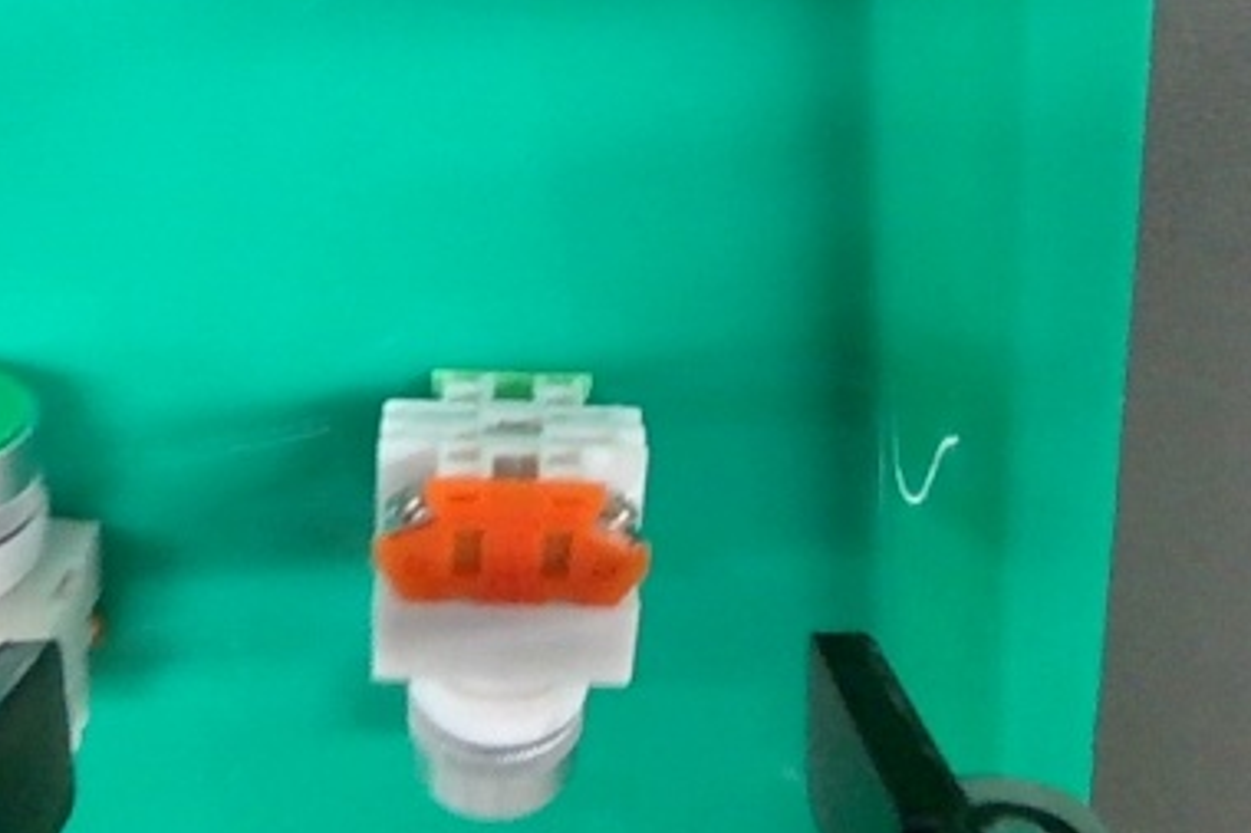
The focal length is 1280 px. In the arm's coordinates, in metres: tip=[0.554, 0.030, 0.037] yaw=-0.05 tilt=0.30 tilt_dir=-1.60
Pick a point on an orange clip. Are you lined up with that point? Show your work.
Orange clip: pixel (508, 541)
Spot straight below the gripper: (449, 630)
Offset right in the image ≈ 0.009 m
Offset up in the image ≈ 0.014 m
Image right, in the arm's axes = (cos(yaw), sin(yaw)) = (cos(-0.05), sin(-0.05)) = (0.999, -0.050)
Image up, in the arm's axes = (-sin(yaw), cos(yaw)) = (0.050, 0.999)
Move = offset right × image right + offset up × image up = 0.009 × (0.999, -0.050) + 0.014 × (0.050, 0.999) = (0.010, 0.014) m
New position = tip + move = (0.554, 0.030) + (0.010, 0.014) = (0.564, 0.044) m
Length of the move = √(0.010² + 0.014²) = 0.017 m
Lined up (within 0.02 m)? 0.017 < 0.02, so yes
